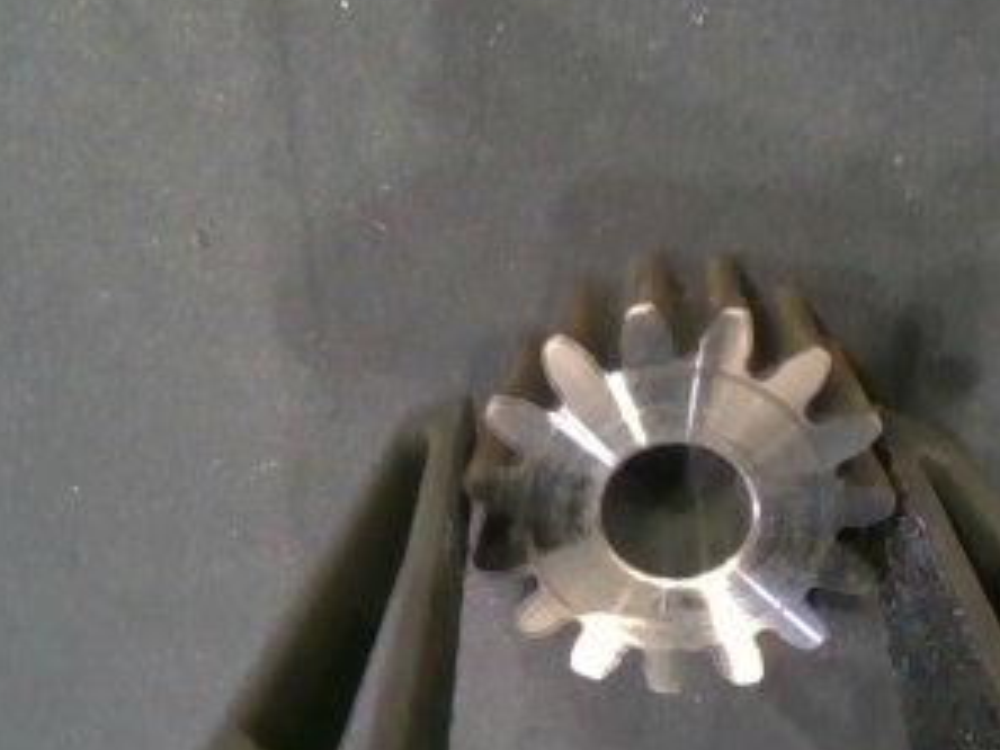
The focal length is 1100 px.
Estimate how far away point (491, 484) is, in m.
0.116
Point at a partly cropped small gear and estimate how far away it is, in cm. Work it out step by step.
Location: (677, 501)
Endpoints: (550, 633), (823, 343)
Apparent size = sqrt((823 - 550)^2 + (633 - 343)^2) = 398 px
True size: about 4.3 cm
Depth = focal length * true size / apparent size = 1100 * 4.3 / 398 = 11.9 cm
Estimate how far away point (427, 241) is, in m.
0.125
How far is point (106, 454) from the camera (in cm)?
13.9
